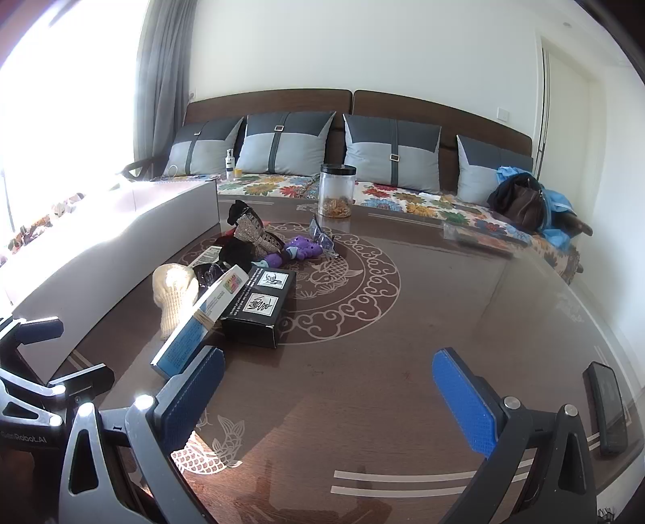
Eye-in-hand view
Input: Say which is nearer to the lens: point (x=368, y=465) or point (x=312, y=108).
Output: point (x=368, y=465)
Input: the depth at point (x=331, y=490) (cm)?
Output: 12.8 cm
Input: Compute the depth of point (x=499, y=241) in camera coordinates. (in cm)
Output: 53.3 cm
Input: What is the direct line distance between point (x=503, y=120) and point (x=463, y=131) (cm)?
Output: 38.4 cm
